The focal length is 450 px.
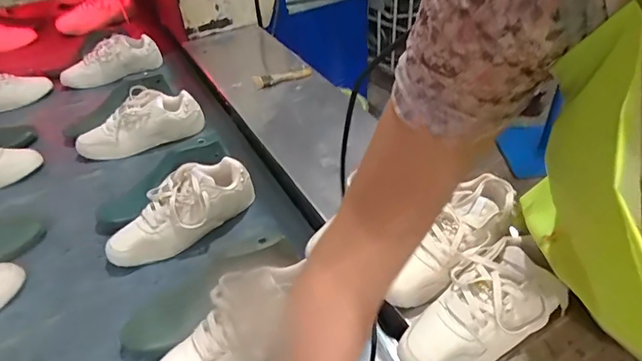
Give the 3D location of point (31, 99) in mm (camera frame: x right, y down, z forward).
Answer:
(-737, -205, 1136)

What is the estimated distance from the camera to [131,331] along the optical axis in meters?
0.615

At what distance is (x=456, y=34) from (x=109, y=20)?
1.550 metres

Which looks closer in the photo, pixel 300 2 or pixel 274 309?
pixel 274 309

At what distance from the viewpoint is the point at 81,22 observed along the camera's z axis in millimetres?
1391

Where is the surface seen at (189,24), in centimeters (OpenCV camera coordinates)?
(-35.3, -41.7, 119.7)

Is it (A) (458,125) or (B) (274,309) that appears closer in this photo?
(A) (458,125)

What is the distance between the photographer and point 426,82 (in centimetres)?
25.6

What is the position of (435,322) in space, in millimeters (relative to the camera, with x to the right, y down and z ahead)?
(135, 167, 528)

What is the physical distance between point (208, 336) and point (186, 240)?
21.5 cm

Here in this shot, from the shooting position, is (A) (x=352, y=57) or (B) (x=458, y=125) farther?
(A) (x=352, y=57)

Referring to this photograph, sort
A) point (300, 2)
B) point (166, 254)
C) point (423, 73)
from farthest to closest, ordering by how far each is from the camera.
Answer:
point (300, 2), point (166, 254), point (423, 73)

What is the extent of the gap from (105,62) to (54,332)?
758mm

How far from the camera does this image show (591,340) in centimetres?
52.8

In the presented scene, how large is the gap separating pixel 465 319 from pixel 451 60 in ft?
1.161

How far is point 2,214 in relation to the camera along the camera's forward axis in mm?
808

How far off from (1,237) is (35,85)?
1.782 feet

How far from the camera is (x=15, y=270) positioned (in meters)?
0.683

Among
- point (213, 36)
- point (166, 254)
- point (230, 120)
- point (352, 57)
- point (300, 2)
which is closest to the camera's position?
point (166, 254)

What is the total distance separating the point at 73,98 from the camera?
112.0 cm

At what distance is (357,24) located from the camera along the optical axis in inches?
67.27

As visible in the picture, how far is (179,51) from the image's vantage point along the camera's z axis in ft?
4.291

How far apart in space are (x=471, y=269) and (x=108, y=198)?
2.152 feet
